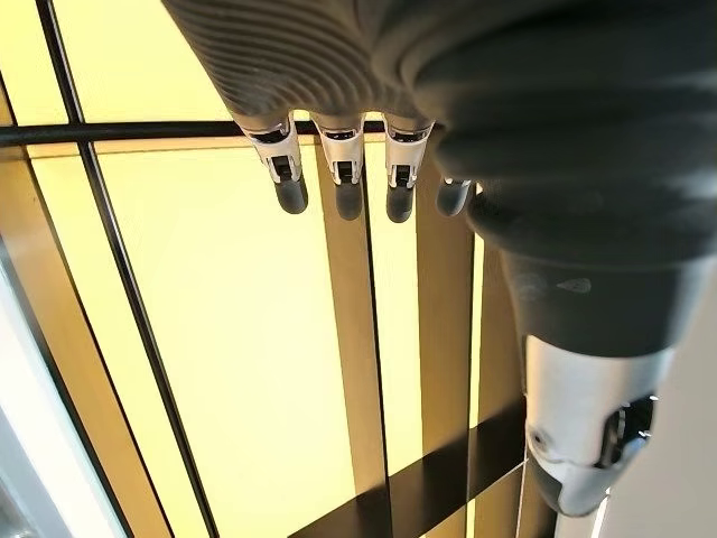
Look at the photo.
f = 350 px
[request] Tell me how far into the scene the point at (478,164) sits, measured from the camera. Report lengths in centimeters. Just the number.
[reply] 5.6
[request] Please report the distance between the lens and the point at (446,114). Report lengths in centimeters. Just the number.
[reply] 5.7
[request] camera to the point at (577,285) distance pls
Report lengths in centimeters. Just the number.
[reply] 5.4
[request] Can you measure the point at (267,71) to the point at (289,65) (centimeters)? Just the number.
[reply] 0.6
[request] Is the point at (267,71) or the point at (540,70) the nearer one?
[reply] point at (540,70)
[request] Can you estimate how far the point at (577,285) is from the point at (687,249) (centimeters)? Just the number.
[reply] 1.4
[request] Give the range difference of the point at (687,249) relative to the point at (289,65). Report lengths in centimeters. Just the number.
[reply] -2.1
